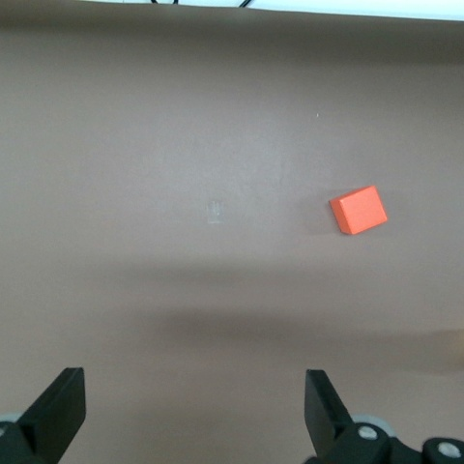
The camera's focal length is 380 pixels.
[request] How far away is the orange cube at column 359, row 212 from the hand's fingertips? Use a full sentence.
[reply] The gap between the jaw tips and the orange cube at column 359, row 212 is about 15.1 inches.
